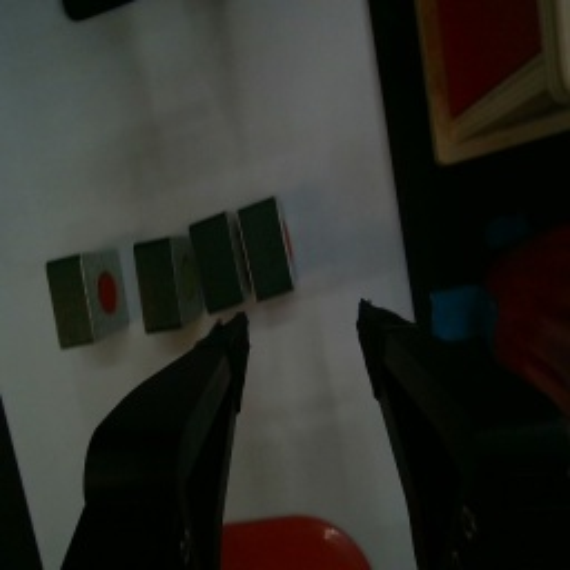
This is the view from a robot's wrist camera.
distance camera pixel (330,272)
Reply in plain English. Its depth is about 213 mm.
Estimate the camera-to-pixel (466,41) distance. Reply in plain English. Looks like 175 mm.
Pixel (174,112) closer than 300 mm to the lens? Yes
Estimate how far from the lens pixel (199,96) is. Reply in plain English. That's 212 mm.
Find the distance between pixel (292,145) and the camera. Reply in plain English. It's 210 mm away.
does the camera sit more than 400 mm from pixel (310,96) No
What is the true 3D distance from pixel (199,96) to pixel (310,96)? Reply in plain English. My estimate is 68 mm.
